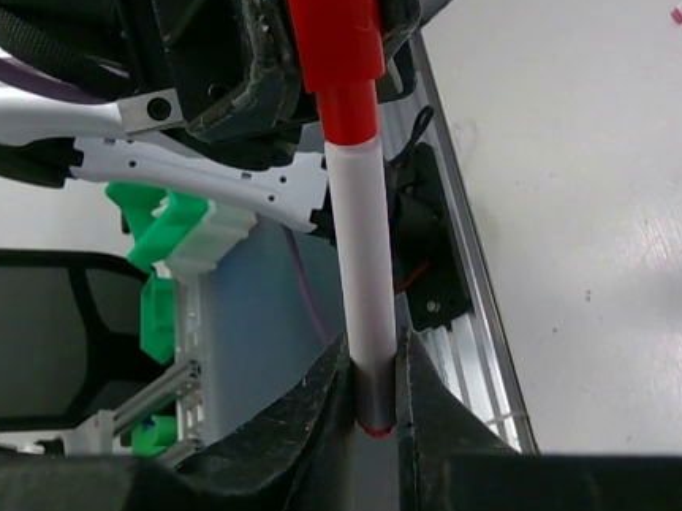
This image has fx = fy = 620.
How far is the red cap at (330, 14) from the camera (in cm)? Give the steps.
Physical size ≈ 1.1 cm
Endpoints: (293, 23), (376, 5)
Size in pixels = sqrt((376 - 293)^2 + (23 - 5)^2) = 85 px
Depth = focal length * physical size / size in pixels = 620 * 1.1 / 85 = 8.0 cm
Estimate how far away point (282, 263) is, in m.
0.83
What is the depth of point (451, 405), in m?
0.10
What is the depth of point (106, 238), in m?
1.61
